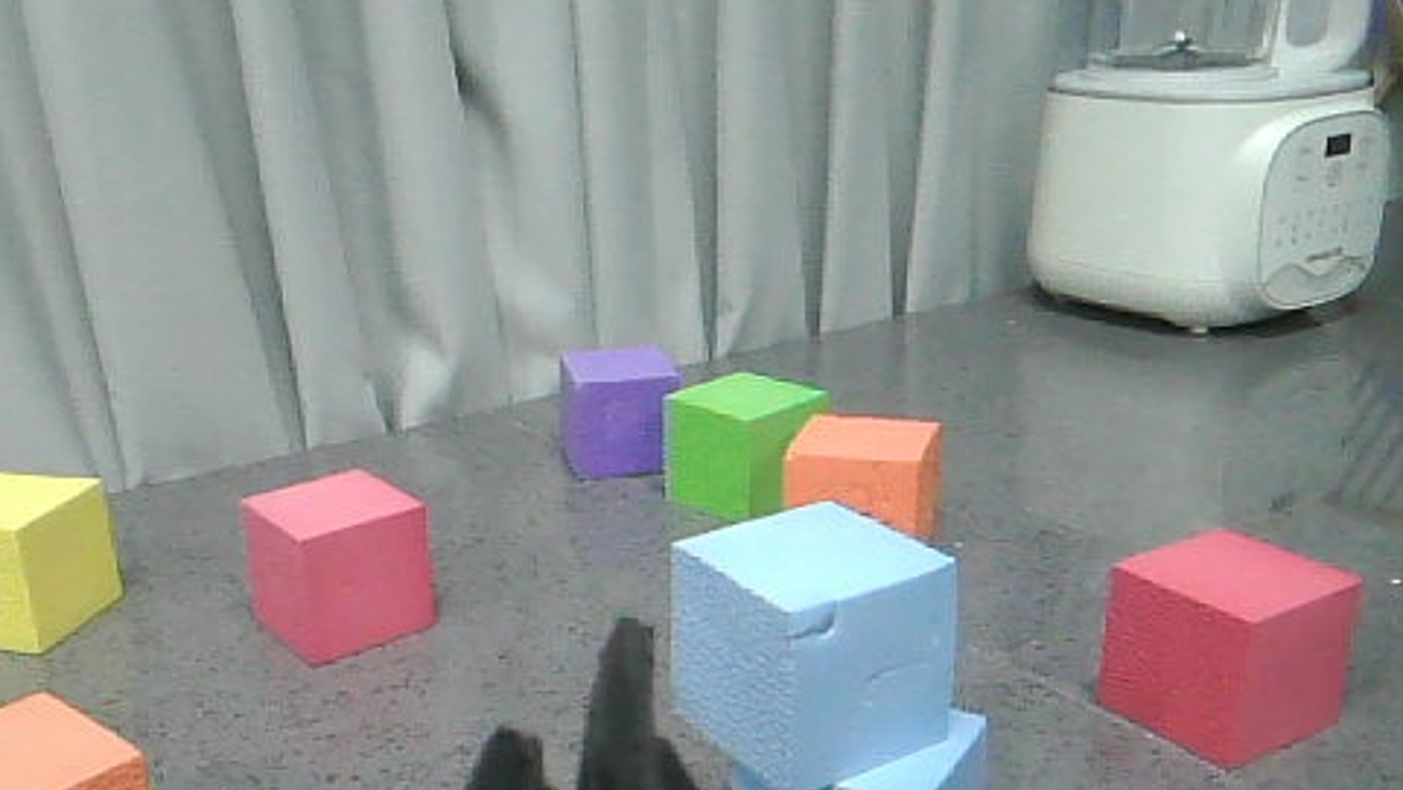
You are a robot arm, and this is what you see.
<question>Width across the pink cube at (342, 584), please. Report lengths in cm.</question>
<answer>Around 8.5 cm, I'd say.</answer>
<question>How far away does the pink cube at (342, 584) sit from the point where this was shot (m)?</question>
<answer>0.610 m, roughly.</answer>
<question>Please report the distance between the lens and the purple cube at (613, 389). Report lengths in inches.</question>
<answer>The purple cube at (613, 389) sits about 31.3 in away.</answer>
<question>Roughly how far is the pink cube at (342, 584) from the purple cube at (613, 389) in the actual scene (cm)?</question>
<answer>That's roughly 24.2 cm.</answer>
